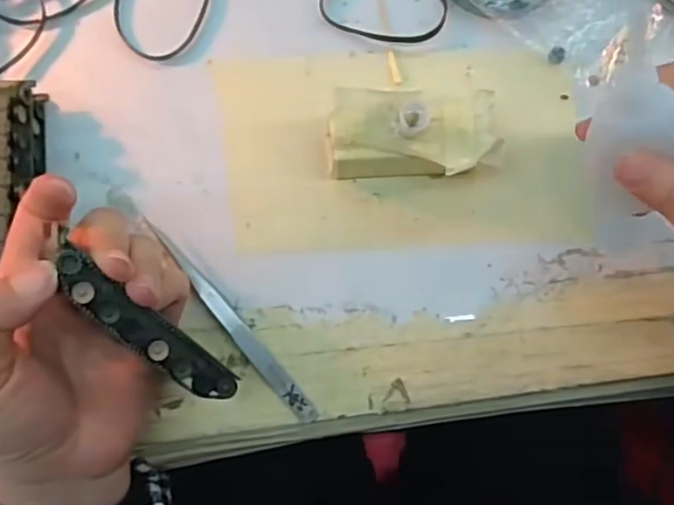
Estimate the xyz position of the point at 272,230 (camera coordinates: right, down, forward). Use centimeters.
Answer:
(-3.3, -1.2, 33.3)

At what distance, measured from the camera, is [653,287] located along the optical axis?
0.327 m

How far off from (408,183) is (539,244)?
0.079m

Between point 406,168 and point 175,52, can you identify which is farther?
point 175,52

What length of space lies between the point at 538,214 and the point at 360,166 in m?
0.101

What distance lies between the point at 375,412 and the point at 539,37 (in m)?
0.224

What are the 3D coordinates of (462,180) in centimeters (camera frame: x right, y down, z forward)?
(6.8, -3.9, 33.3)

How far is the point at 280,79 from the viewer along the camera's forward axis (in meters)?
0.348

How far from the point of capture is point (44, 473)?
0.867 ft

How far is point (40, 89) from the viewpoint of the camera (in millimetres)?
345

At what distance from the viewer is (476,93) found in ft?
1.026

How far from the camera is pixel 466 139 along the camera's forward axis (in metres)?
0.306

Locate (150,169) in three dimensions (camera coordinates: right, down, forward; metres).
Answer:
(-0.096, -0.043, 0.339)

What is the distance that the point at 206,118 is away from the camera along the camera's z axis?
13.57 inches

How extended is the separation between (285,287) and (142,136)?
0.110 m

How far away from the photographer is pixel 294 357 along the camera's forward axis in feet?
1.059

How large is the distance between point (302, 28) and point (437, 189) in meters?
0.116

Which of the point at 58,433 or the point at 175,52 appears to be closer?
the point at 58,433

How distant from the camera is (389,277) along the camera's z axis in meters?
0.330

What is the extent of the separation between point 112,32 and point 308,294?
174 mm

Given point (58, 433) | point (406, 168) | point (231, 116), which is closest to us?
point (58, 433)

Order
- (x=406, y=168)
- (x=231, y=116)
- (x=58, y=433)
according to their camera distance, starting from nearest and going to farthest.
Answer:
(x=58, y=433) → (x=406, y=168) → (x=231, y=116)
